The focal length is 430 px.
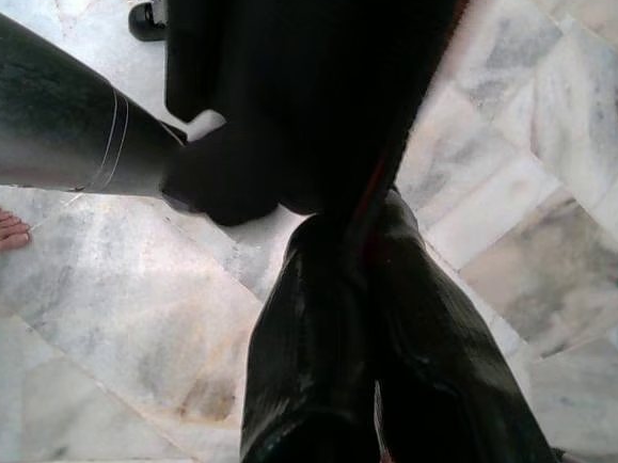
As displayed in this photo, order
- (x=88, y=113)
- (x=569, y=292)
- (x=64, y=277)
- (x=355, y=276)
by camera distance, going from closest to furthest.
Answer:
(x=355, y=276), (x=88, y=113), (x=64, y=277), (x=569, y=292)

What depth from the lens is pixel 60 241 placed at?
2.702 ft

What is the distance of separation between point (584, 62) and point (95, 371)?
4.057 feet

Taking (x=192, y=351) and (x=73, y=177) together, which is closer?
(x=73, y=177)

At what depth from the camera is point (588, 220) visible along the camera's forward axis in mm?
986

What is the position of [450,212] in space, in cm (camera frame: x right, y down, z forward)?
(30.2, -4.1, 92.2)

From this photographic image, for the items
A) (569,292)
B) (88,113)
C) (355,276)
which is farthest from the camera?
(569,292)

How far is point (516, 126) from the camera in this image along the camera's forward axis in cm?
93.9

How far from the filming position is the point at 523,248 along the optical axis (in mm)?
960

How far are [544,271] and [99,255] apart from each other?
94.9 centimetres

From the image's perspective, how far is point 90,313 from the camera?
33.02 inches

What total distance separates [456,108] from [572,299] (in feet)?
1.676

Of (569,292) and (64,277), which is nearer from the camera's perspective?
(64,277)

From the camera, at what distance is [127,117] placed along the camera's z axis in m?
0.285

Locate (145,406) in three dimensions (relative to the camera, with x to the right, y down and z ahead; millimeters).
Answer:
(-330, 354, 868)

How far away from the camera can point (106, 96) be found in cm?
26.4

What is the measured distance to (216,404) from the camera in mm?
896

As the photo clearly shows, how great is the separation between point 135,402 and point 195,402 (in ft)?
0.393

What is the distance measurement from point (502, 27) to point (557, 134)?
0.875ft

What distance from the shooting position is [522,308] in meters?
0.968

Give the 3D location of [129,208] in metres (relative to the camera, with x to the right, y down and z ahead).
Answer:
(-0.352, -0.046, 0.834)

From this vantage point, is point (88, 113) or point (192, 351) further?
point (192, 351)

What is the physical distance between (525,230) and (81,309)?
0.946 meters
